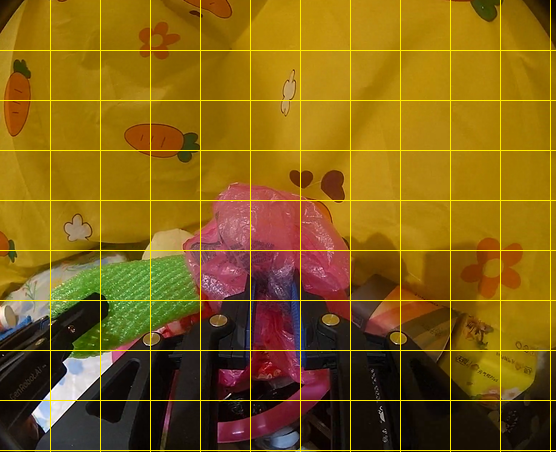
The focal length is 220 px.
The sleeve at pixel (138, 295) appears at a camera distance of 12.9cm.
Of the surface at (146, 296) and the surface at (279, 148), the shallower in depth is the surface at (146, 296).
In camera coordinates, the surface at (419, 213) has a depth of 22.9cm.
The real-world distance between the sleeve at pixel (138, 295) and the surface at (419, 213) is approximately 29.4cm.
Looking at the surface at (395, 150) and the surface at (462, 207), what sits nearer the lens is the surface at (462, 207).
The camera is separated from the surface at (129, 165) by 39.8cm.
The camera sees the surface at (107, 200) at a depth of 36.4cm.
